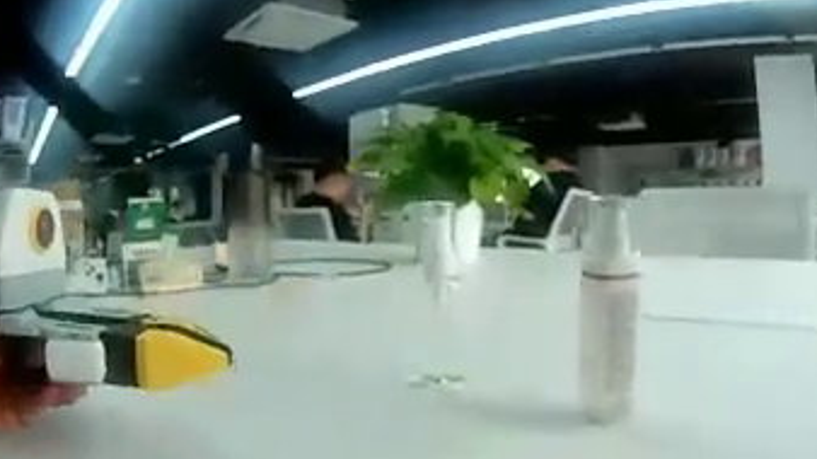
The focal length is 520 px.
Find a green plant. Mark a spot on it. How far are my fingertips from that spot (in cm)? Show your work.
Where the fingertips would meet: pixel (529, 452), depth ≈ 12.8 cm
Green plant: pixel (448, 155), depth ≈ 94.7 cm
Ahead = object depth - fingertip depth = 94.7 - 12.8 = 81.9 cm
Right of the fingertips ≈ -8.2 cm
Down from the fingertips ≈ -21.8 cm
Distance = √(ahead² + right² + down²) = √(81.9² + (-8.2)² + (-21.8)²) = 85.1 cm
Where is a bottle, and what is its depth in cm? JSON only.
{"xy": [607, 264], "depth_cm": 26.4}
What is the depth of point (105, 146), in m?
4.646
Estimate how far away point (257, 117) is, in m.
5.101
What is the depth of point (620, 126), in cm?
541.6
